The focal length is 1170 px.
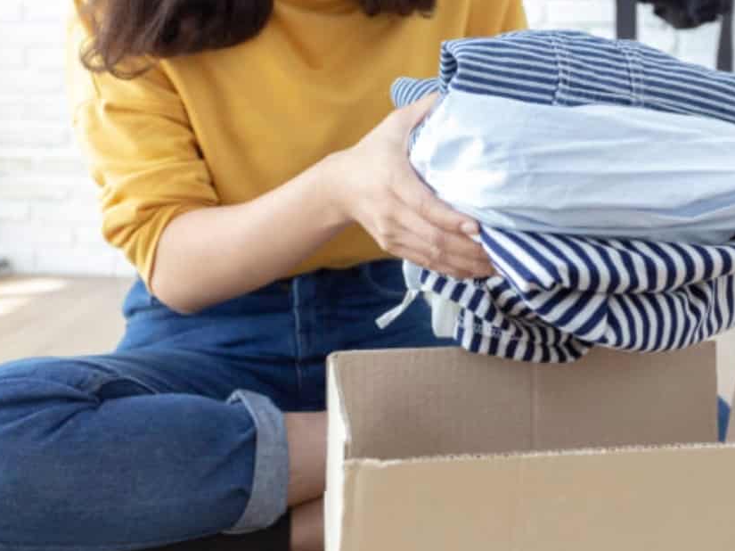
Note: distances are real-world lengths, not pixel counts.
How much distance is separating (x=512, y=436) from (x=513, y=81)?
0.24 metres

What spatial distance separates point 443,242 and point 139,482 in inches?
14.2

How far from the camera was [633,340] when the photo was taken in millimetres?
693

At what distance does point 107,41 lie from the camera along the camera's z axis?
3.39ft

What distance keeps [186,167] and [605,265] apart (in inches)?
20.1

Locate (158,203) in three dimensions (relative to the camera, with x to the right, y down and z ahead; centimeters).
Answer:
(-18, -6, 104)

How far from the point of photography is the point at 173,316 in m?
1.14

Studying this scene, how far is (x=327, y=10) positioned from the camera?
1.11 m

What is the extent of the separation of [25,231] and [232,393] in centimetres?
156

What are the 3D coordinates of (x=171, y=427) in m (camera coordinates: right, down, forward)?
(-0.16, 0.12, 0.95)

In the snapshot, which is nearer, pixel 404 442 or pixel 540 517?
pixel 540 517

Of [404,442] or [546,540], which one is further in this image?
[404,442]

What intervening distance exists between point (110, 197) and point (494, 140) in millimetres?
515

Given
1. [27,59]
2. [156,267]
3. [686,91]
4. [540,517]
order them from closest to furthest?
[540,517]
[686,91]
[156,267]
[27,59]

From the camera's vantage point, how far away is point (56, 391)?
3.11 feet

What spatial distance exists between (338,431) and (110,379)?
16.0 inches

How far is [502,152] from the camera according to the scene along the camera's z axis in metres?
0.65

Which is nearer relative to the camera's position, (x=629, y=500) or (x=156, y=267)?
(x=629, y=500)

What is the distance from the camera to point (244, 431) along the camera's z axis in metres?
0.98

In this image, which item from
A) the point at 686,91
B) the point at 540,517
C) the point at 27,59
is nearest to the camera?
the point at 540,517

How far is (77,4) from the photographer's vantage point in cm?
109

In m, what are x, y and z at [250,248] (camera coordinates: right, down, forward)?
(-0.09, -0.02, 0.95)

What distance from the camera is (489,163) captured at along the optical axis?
0.65m
